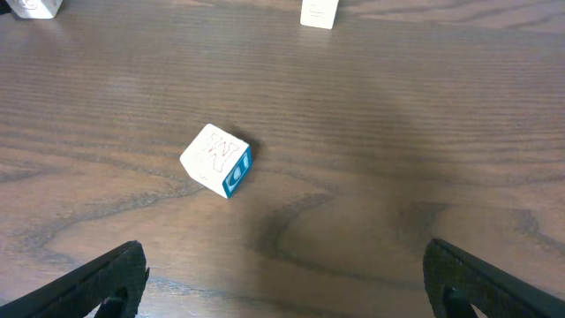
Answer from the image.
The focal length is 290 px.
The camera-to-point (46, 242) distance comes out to 0.169m.
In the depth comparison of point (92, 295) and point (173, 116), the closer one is point (92, 295).
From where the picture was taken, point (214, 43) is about 0.244m away.
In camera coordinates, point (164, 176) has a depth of 0.190m.
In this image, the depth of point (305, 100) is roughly 0.220m.
